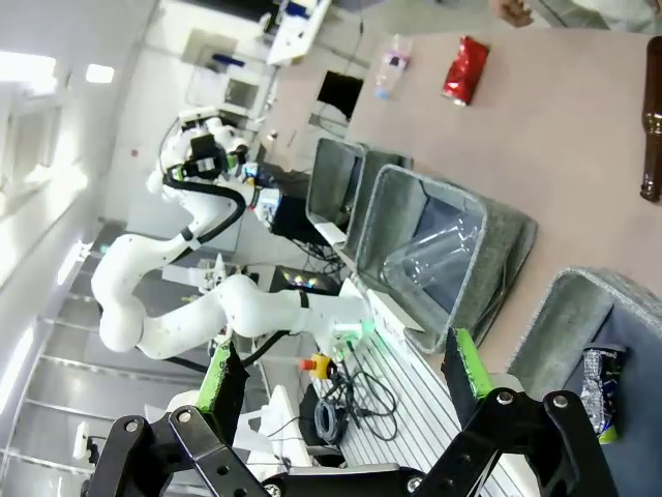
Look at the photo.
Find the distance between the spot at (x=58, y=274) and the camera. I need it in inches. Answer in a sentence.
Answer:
From where the picture was taken, the spot at (x=58, y=274) is about 140.9 in away.
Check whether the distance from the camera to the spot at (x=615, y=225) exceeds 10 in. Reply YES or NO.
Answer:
YES
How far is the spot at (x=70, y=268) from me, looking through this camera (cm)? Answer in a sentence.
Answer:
Looking through the camera, the spot at (x=70, y=268) is about 401.9 cm away.
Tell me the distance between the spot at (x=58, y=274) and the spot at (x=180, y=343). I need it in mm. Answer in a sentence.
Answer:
The Euclidean distance from the spot at (x=58, y=274) to the spot at (x=180, y=343) measures 3922 mm.
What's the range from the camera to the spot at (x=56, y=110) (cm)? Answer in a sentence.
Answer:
The depth of the spot at (x=56, y=110) is 256.3 cm.
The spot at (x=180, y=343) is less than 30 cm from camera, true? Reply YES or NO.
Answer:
NO
